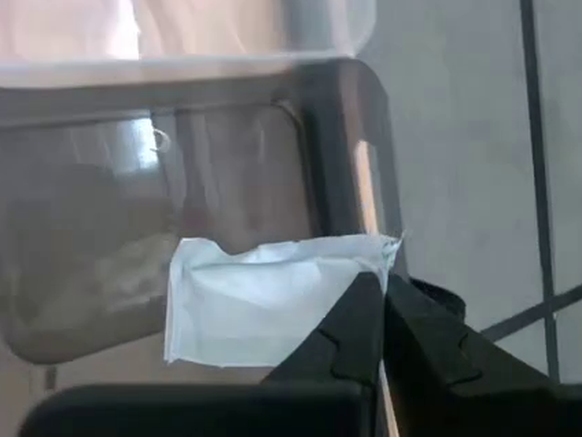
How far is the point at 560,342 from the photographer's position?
171.8cm

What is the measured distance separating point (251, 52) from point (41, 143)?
0.12 m

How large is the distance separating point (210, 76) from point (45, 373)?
0.18m

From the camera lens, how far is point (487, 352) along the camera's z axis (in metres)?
0.06

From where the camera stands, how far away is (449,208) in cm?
144.4

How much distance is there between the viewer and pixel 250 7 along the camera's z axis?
26.3 centimetres

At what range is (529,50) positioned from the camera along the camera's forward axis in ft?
5.08

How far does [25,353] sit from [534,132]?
69.57 inches

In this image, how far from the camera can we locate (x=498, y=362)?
0.06m

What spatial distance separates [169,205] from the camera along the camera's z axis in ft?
0.83

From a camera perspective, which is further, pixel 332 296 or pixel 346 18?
pixel 346 18

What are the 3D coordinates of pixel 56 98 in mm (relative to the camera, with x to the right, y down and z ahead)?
(-113, -59, 228)

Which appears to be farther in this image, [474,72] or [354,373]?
[474,72]

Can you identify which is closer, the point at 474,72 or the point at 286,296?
the point at 286,296

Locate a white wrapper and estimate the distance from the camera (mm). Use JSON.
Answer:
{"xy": [261, 300], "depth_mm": 110}

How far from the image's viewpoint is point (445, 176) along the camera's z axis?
1429mm

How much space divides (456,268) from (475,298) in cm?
15.3

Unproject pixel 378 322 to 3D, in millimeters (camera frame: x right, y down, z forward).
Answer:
(15, 18, 77)
